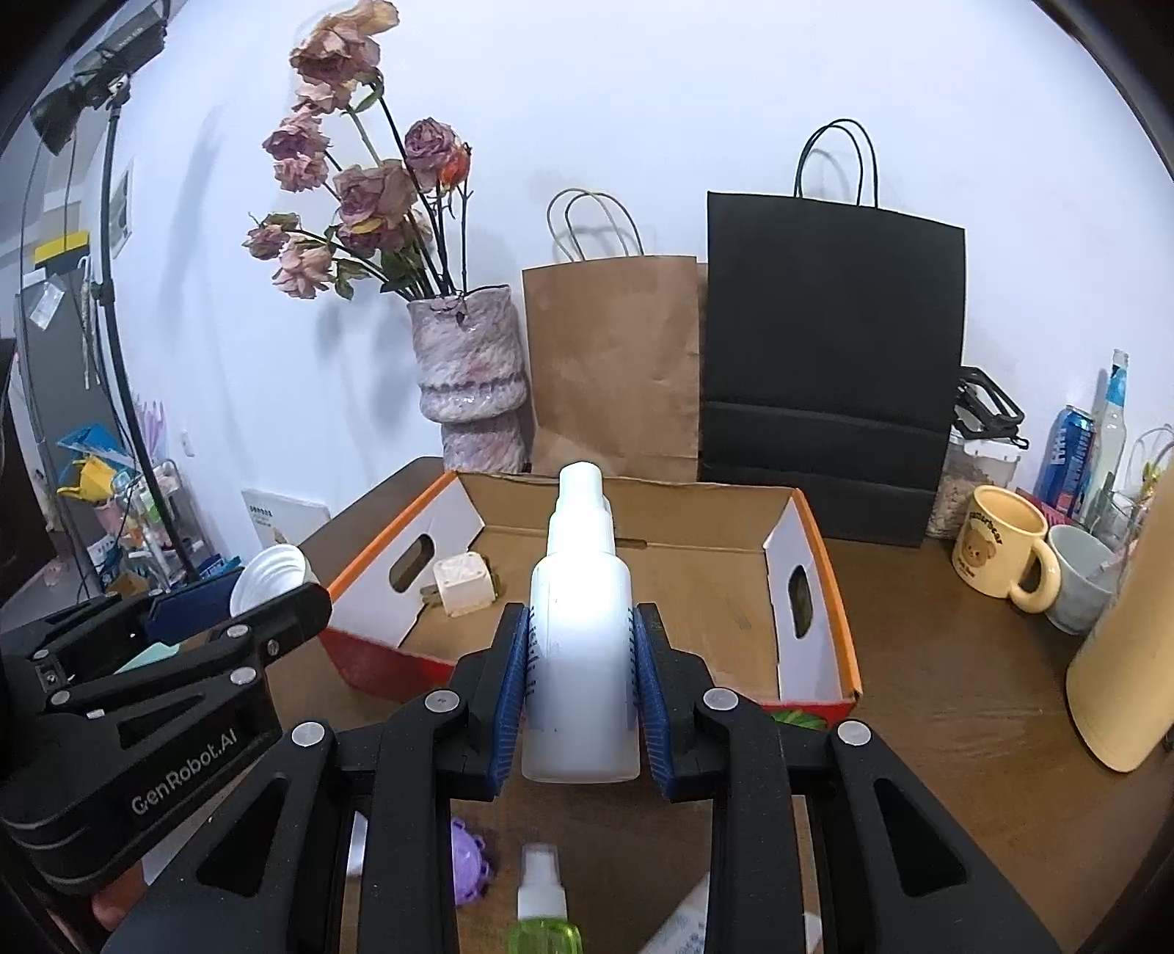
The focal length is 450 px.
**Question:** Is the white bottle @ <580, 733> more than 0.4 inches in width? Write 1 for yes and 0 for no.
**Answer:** 1

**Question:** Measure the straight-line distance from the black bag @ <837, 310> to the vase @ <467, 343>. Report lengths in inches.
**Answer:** 14.6 inches

